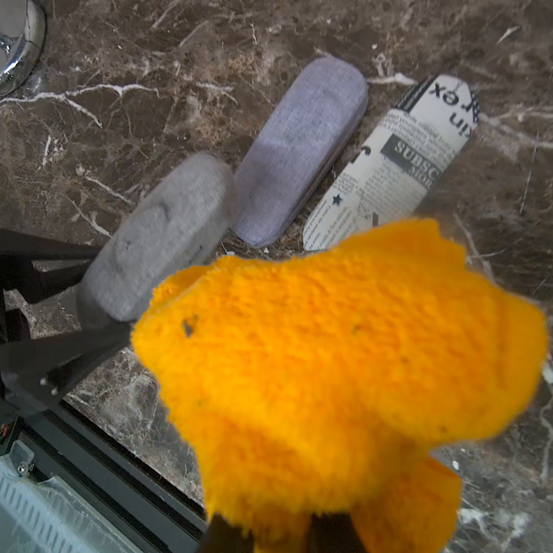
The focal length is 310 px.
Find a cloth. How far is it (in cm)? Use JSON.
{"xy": [342, 359], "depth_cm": 6.4}
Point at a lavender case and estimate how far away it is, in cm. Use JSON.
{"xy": [304, 154], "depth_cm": 25.2}
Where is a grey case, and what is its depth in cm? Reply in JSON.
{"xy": [160, 239], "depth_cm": 20.3}
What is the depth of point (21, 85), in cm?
44.1
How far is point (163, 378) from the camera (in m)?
0.07
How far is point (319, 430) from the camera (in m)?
0.06
